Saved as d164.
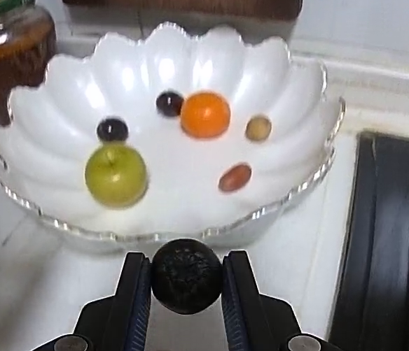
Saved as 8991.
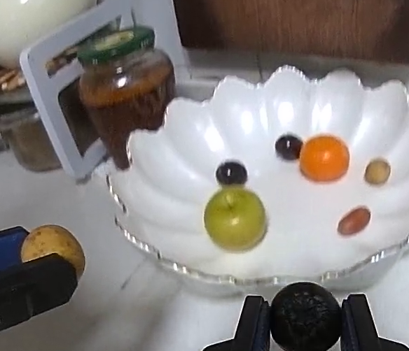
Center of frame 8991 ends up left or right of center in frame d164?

Left

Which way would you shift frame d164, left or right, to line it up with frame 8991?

Right

